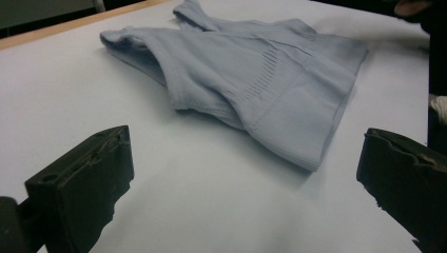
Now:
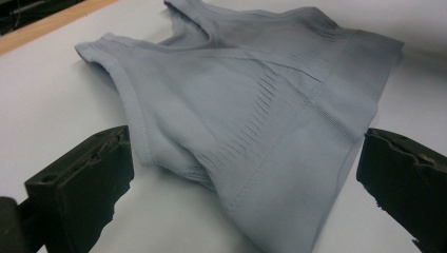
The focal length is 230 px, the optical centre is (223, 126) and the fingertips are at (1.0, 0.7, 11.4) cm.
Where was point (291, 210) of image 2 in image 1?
[301, 132]
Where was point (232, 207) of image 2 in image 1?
[255, 126]
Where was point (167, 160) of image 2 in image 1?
[196, 97]
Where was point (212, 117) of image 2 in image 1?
[230, 73]
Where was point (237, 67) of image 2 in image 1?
[245, 44]
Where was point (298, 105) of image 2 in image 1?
[296, 72]
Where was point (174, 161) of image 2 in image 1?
[202, 98]
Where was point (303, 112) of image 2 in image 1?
[300, 76]
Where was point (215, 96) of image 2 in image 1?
[231, 60]
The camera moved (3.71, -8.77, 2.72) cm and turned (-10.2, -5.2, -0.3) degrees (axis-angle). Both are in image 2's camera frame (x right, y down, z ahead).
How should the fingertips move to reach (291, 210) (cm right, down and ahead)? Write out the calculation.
In image 1: (301, 132)
Lens distortion: small
With the camera's turn undone = (301, 132) rotated by (10.2, 5.2, 0.3) degrees = (326, 91)
Disparity in y = 91 - 210 = -119 px
Pixels from centre = 91 - 126 = -35 px
Depth = (focal length * move down - pixels from centre * move ahead) / disparity = (230 * (-8.77) - (-35) * 2.72) / (-119) = (-2017.1 - (-95.2)) / (-119) = -1921.9 / (-119) = 16.2 cm
Right of the camera = (x - centre x) * depth / focal length = (291 - 223) * 16.2 / 230 = 4.8 cm
Down from the camera = (y - centre y) * depth / focal length = (210 - 126) * 16.2 / 230 = 5.9 cm
Offset = (right, down, depth) - fingertips = (4.8, 5.9, 16.2) - (1.0, 0.7, 11.4) = (3.8, 5.2, 4.8) cm
Is that point where the fingertips would close? no
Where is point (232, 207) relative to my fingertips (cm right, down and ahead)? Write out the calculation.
In image 1: (255, 126)
Lens distortion: small
With the camera's turn undone = (255, 126) rotated by (10.2, 5.2, 0.3) degrees = (277, 84)
Disparity in y = 84 - 207 = -123 px
Pixels from centre = 84 - 126 = -42 px
Depth = (focal length * move down - pixels from centre * move ahead) / disparity = (230 * (-8.77) - (-42) * 2.72) / (-123) = (-2017.1 - (-114.24)) / (-123) = -1902.86 / (-123) = 15.5 cm
Right of the camera = (x - centre x) * depth / focal length = (232 - 223) * 15.5 / 230 = 0.6 cm
Down from the camera = (y - centre y) * depth / focal length = (207 - 126) * 15.5 / 230 = 5.5 cm
Offset = (right, down, depth) - fingertips = (0.6, 5.5, 15.5) - (1.0, 0.7, 11.4) = (-0.4, 4.8, 4.1) cm
Is that point where the fingertips would close? no
